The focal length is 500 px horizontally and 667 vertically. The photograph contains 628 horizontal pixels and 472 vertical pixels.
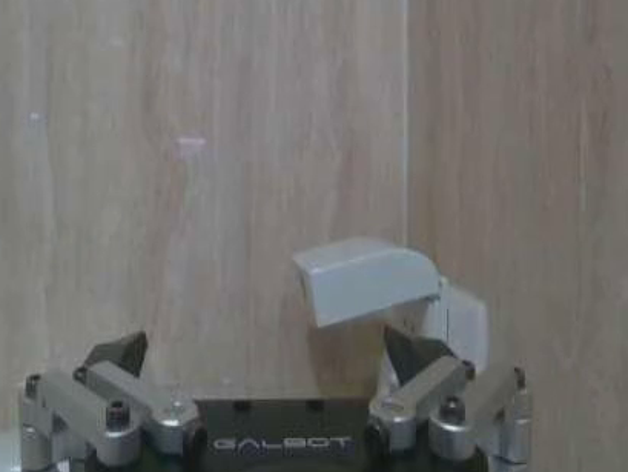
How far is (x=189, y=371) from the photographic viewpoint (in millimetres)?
487

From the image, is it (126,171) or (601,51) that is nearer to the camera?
(601,51)

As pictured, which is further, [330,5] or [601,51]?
[330,5]

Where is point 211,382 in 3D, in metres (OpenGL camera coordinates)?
(-0.102, -0.108, -0.491)

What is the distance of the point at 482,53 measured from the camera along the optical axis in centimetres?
47.5

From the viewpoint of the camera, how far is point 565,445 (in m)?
0.381

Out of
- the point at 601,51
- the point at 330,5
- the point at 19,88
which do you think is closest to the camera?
the point at 601,51

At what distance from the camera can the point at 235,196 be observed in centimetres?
50.5

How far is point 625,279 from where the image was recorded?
0.333 metres

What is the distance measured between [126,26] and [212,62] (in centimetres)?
9.3

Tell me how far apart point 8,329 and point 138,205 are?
15.3 centimetres

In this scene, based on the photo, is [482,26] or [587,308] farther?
[482,26]

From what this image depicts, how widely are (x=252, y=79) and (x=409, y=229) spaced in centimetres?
20.4

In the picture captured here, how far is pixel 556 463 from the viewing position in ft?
1.276

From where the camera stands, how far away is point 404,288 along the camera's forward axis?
1.308 ft

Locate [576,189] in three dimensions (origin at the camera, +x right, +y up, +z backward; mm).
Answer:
(181, 25, -369)

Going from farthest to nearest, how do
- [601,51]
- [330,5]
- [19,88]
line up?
[330,5] > [19,88] > [601,51]

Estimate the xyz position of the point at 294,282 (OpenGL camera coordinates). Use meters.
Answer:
(-0.021, -0.034, -0.514)

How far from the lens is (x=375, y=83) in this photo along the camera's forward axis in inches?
21.46

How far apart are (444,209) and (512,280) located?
0.380ft

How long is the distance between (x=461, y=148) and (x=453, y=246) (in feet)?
0.240

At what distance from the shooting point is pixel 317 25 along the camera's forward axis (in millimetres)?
533

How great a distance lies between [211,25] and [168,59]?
53 mm
